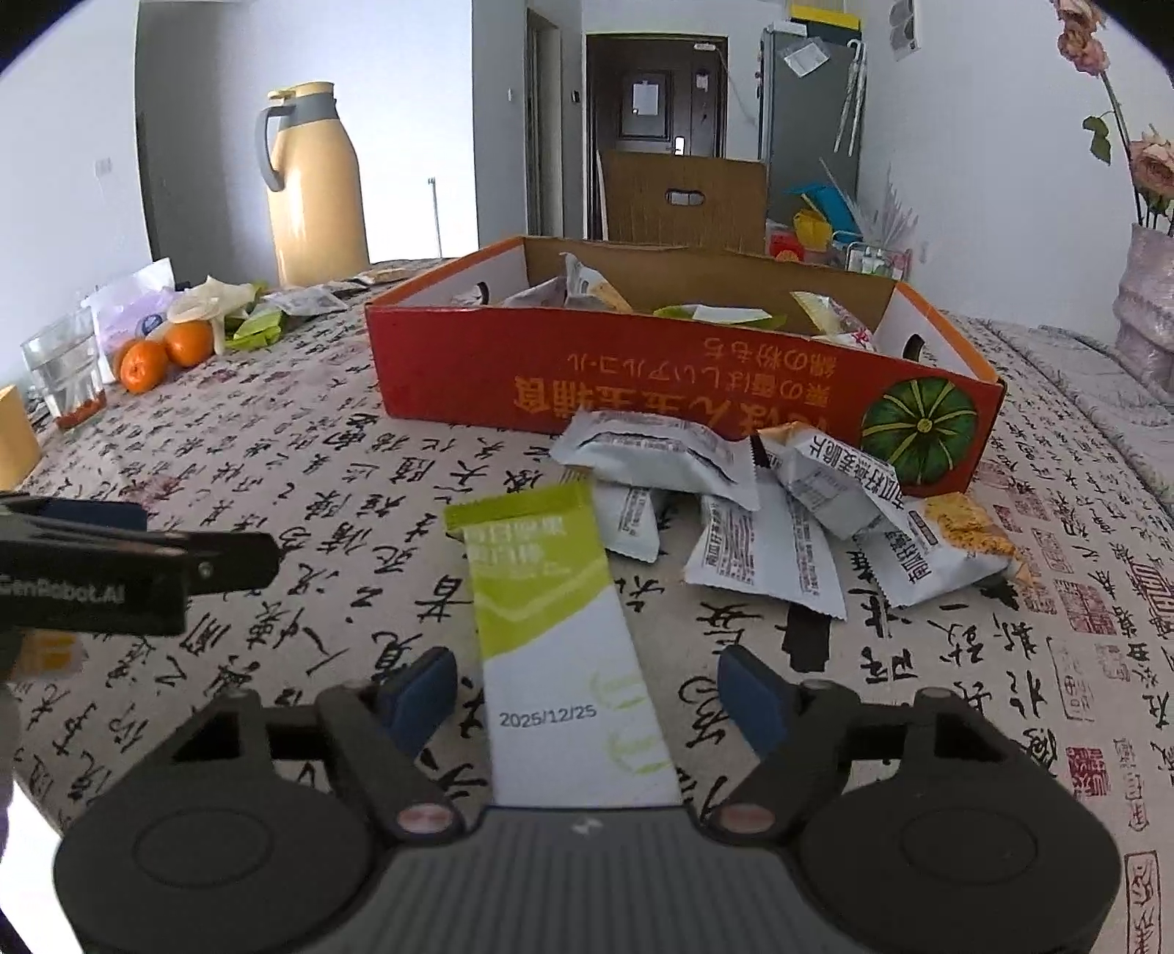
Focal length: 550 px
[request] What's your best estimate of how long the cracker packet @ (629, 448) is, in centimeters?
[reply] Maybe 8.1 cm.
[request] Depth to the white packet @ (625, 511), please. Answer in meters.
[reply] The depth is 0.208 m.
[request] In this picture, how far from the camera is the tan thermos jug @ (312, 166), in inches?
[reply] About 20.8 in from the camera.
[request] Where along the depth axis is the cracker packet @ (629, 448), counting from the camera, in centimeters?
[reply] It's about 20.7 cm away.
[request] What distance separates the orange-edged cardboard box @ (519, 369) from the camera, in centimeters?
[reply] Looks like 25.8 cm.
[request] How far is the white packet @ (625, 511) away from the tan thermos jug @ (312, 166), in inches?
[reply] Best guess: 26.9 in.
